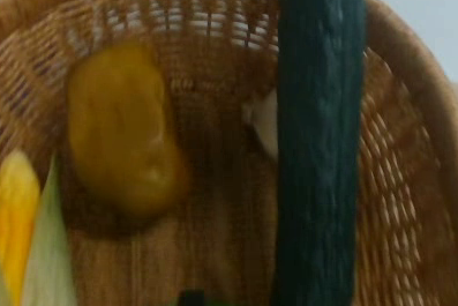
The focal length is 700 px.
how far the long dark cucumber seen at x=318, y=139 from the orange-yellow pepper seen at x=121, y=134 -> About 9.8 cm
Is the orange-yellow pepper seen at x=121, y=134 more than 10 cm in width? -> No
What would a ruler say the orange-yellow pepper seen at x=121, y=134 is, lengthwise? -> About 8.4 cm
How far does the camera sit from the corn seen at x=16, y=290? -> About 31.6 cm
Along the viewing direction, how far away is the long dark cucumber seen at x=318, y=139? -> About 29.1 cm
